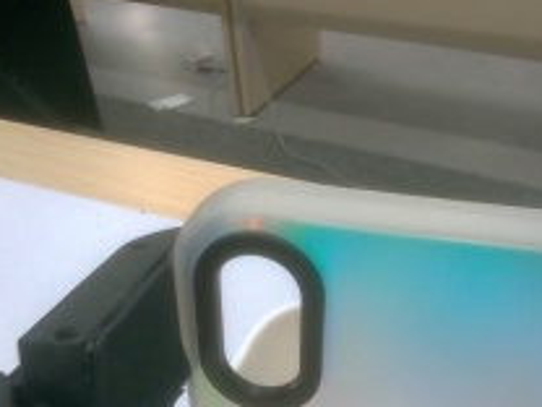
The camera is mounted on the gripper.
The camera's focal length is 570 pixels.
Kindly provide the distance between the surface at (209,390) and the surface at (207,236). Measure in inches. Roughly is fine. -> 1 inch or so.
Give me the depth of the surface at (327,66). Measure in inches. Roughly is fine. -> Roughly 87 inches from the viewpoint.
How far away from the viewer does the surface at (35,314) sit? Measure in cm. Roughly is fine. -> That's 33 centimeters.
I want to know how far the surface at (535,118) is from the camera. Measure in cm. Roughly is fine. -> Its depth is about 181 centimeters.
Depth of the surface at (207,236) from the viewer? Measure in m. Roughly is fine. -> 0.08 meters, roughly.
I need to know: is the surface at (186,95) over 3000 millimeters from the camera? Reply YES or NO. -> NO
